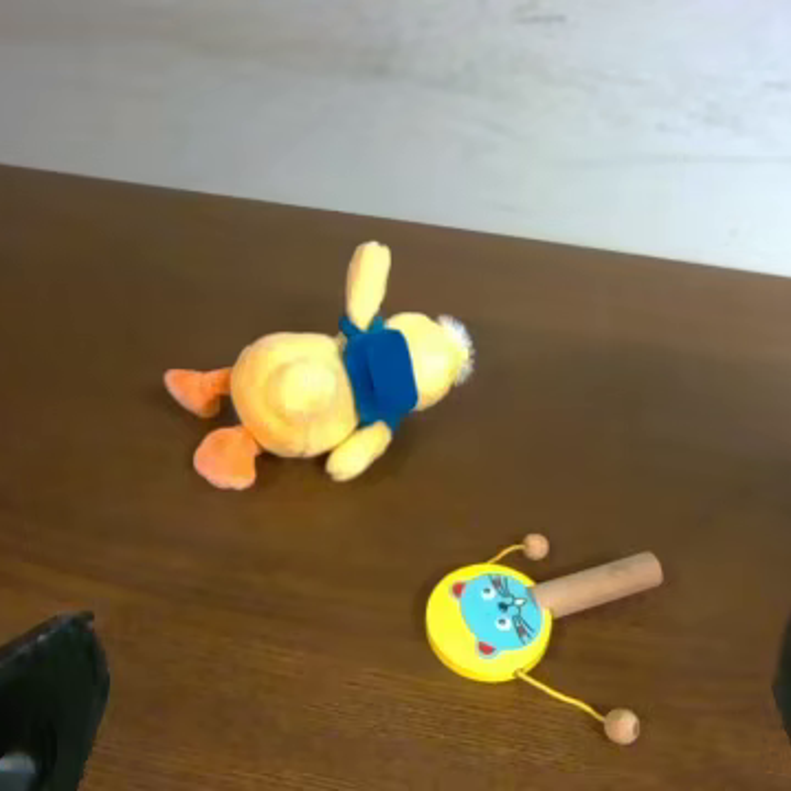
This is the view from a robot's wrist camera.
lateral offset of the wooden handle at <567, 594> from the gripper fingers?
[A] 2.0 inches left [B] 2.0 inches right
B
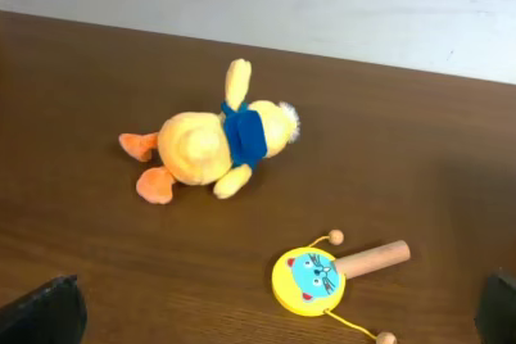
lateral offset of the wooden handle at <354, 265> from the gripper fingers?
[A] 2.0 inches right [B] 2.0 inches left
A
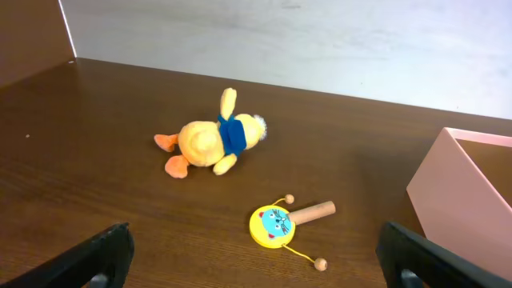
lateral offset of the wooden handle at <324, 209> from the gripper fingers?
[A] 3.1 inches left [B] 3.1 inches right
B
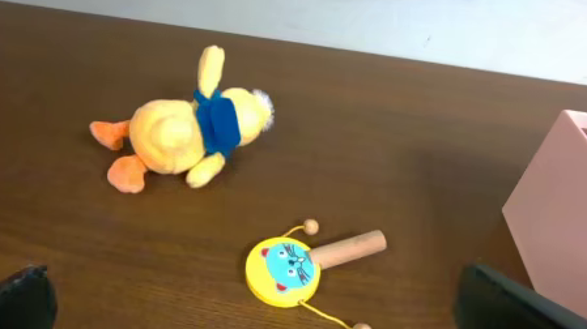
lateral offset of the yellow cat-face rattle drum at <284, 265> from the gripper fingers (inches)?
0.7 inches right
